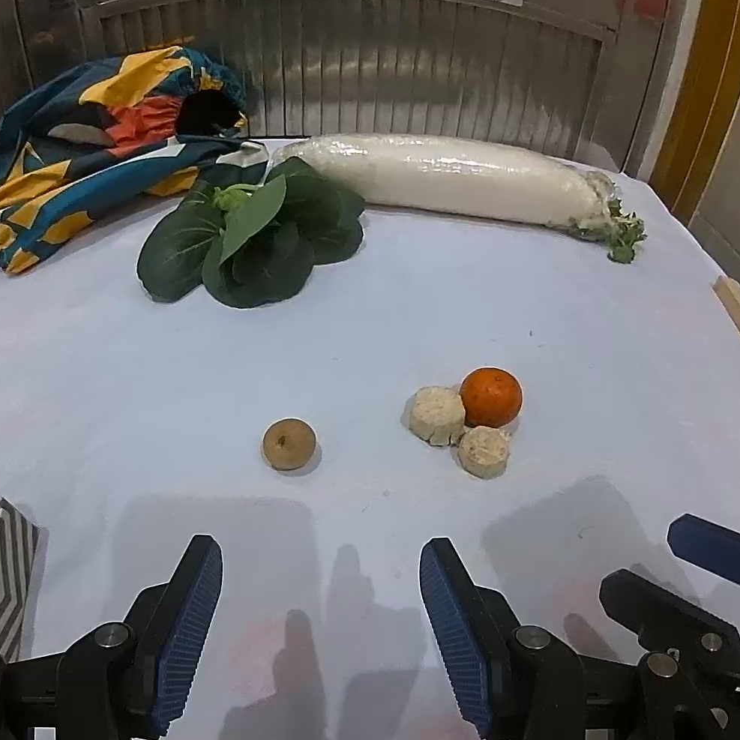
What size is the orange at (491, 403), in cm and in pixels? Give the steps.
Real size: about 3.1 cm
Opposite edges: (491, 367), (491, 427)
Size in the image = 427 - 367 = 60 px
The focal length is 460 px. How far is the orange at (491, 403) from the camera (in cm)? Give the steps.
Depth = focal length * real size / size in the image = 460 * 3.1 / 60 = 23.8 cm
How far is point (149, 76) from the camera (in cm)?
33.6
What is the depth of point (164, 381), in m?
0.261
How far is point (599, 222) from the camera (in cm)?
32.9
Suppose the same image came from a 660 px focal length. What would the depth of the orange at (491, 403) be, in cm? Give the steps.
Depth = focal length * real size / size in the image = 660 * 3.1 / 60 = 34.1 cm
